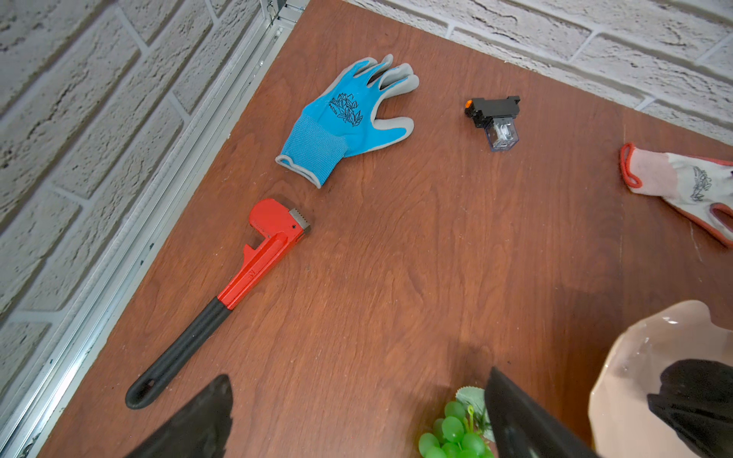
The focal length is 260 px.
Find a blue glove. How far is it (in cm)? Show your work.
Pixel: (340, 115)
Edges: (275, 161), (417, 78)
Size in the image = √((417 - 275)² + (161 - 78)²) = 164 px
Physical size ≈ 22.2 cm
Depth = focal length × physical size / size in the image = 260 × 22.2 / 164 = 35.2 cm
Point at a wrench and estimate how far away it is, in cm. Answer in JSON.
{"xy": [246, 270], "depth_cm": 26.8}
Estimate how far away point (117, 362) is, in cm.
24.8
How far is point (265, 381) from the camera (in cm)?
25.3
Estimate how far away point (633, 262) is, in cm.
32.7
